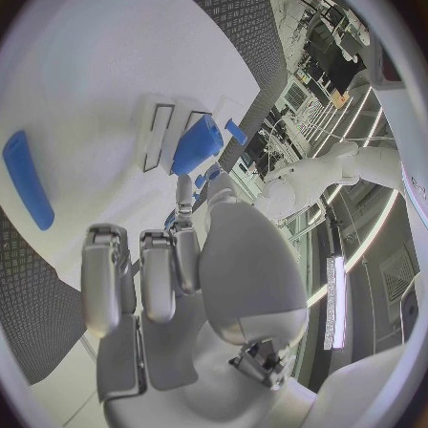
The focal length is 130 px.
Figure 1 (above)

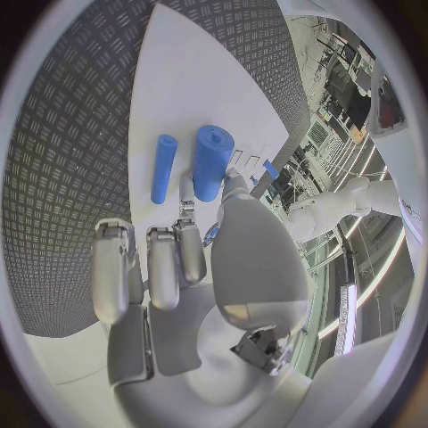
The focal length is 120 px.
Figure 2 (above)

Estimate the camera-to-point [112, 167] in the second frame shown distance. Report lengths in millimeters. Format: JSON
{"result_mm": 72}

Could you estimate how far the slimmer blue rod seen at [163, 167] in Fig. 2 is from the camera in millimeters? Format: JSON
{"result_mm": 82}

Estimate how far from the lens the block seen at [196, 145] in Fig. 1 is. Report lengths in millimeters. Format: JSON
{"result_mm": 119}

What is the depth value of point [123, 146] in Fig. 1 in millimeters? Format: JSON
{"result_mm": 83}

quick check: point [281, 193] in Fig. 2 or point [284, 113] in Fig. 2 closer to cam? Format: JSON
{"result": "point [284, 113] in Fig. 2"}

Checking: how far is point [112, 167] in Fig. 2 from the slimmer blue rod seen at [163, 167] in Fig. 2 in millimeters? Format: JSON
{"result_mm": 41}

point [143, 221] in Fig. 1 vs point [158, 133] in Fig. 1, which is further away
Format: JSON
{"result": "point [143, 221] in Fig. 1"}

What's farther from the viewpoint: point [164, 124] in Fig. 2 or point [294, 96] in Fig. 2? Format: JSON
{"result": "point [294, 96] in Fig. 2"}

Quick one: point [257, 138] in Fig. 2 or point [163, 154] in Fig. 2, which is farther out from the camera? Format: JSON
{"result": "point [257, 138] in Fig. 2"}

